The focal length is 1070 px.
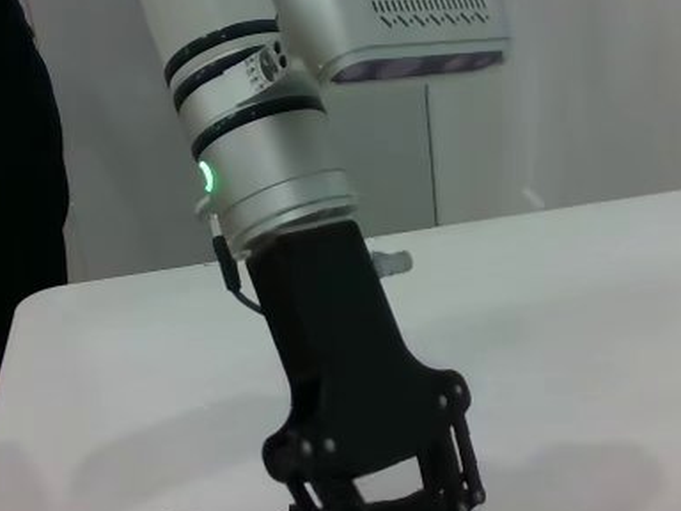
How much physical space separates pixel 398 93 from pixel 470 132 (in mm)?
220

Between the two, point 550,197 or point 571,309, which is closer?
point 571,309

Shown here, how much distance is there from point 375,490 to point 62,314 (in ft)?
0.949

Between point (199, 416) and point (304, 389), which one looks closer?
point (304, 389)

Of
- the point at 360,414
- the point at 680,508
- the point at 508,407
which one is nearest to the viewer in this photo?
the point at 360,414

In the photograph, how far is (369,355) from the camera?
1.295 feet

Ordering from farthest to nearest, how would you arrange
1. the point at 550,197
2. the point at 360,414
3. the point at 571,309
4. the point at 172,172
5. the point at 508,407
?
the point at 172,172 → the point at 550,197 → the point at 571,309 → the point at 508,407 → the point at 360,414

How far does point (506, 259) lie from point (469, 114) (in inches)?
48.96

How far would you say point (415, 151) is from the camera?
2.150 metres

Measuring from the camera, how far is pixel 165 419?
57.7cm

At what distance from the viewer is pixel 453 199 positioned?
6.892ft

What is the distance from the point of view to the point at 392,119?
2.108 m

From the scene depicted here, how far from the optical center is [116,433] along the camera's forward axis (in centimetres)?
56.8

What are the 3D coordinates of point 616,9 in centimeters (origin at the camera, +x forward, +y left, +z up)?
(134.0, -34.4, 30.7)

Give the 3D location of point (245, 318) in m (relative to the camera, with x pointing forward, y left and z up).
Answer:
(0.678, 0.060, -0.040)

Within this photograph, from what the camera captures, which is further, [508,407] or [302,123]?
[508,407]

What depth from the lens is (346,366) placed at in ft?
1.275

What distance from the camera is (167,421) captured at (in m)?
0.575

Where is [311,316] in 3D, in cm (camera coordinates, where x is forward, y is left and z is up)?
(39.0, 1.1, -2.2)

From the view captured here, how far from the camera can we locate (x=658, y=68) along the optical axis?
4.153 ft

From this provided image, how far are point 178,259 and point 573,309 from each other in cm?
144.4

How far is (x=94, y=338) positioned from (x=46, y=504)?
0.552 ft

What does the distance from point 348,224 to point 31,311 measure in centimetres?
37.1
